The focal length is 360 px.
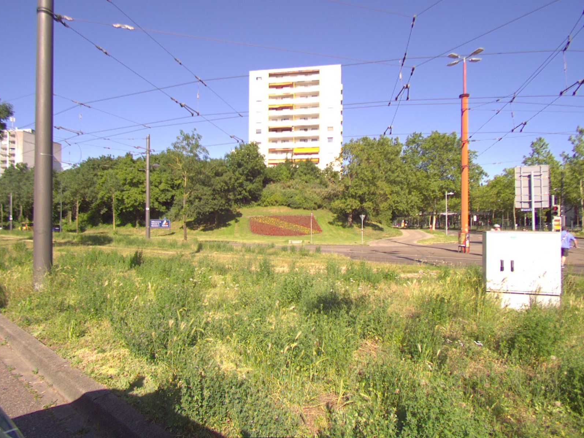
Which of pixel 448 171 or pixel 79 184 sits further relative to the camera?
pixel 448 171

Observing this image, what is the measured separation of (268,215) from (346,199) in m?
11.5

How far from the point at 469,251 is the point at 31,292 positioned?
24307mm

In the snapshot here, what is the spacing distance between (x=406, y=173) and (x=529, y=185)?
4131cm

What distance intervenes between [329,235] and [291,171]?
71.9ft

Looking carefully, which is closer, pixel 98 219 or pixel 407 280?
pixel 407 280

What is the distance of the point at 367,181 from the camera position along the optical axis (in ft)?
147

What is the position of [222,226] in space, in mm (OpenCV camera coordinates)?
(-9228, 989, 47868)

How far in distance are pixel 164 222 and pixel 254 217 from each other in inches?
478

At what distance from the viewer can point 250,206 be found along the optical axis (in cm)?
5380

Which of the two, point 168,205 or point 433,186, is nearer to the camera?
point 168,205

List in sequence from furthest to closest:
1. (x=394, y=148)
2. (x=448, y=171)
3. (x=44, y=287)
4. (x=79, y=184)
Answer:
(x=394, y=148)
(x=448, y=171)
(x=79, y=184)
(x=44, y=287)

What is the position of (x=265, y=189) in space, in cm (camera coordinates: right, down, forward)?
(-401, -439, 5547)

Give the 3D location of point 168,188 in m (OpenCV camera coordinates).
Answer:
(-18.88, -4.48, 54.44)

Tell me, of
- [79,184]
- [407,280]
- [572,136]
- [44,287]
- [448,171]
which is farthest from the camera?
[448,171]

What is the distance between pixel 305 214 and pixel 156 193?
22.2 m

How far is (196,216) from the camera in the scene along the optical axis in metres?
52.6

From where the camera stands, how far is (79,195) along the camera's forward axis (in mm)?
36726

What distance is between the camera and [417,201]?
70013mm

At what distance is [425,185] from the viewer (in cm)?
7122

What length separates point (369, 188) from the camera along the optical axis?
4596 centimetres

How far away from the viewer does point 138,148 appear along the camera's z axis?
1810 cm

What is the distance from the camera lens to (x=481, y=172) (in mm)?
72285
